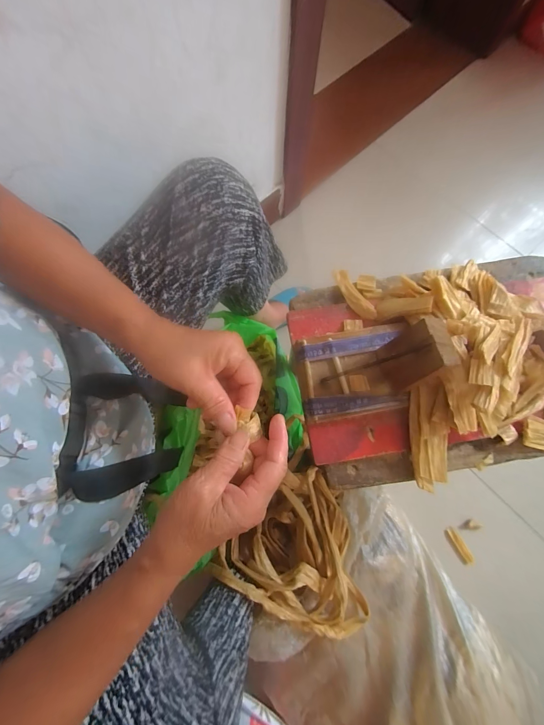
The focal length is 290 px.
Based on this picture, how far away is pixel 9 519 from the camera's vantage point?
0.678ft

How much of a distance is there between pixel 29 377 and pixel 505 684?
0.800 m

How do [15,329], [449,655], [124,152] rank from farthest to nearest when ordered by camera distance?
[449,655] > [124,152] > [15,329]

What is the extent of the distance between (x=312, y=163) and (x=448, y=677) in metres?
1.116

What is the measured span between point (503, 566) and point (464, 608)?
236 millimetres

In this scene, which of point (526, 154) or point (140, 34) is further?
point (526, 154)

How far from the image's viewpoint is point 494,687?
0.457m

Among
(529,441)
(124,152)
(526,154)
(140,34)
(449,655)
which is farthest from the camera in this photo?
(526,154)

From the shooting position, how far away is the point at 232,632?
408 mm

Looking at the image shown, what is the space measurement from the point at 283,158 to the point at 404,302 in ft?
2.014

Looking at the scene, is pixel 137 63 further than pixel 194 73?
No

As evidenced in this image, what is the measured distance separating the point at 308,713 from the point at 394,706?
0.150 meters

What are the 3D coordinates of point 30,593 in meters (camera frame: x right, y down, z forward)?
(-0.186, 0.178, 0.226)

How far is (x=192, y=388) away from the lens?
0.239 meters

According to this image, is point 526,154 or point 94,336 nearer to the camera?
point 94,336

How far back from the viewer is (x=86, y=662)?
20.4 centimetres

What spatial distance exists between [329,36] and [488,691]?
1755mm

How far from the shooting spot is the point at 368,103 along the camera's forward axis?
0.935 metres

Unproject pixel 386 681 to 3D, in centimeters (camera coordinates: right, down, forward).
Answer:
(18.5, 51.6, 47.5)

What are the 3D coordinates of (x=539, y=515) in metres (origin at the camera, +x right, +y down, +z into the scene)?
(0.616, 0.353, 0.677)

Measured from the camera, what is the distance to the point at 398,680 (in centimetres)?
47.1

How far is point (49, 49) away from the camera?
30.9 cm

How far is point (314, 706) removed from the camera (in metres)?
0.502
